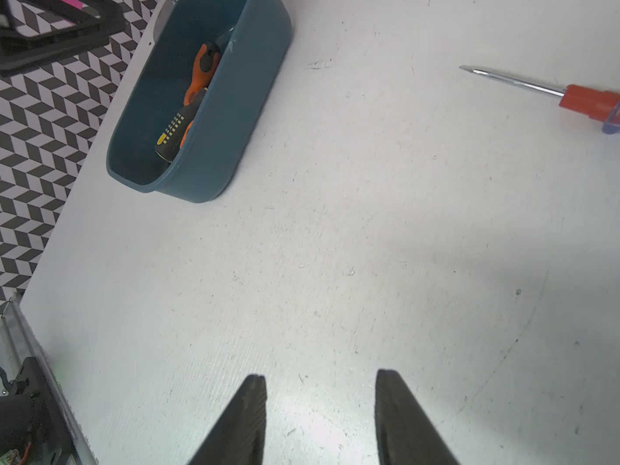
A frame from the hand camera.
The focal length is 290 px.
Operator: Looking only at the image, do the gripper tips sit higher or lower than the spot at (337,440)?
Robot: higher
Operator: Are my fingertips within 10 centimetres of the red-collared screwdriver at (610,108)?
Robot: nope
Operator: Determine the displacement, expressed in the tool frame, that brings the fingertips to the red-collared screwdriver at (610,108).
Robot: right: 14.3 centimetres; up: 6.8 centimetres; forward: 8.5 centimetres
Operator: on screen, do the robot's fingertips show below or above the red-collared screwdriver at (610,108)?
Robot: below
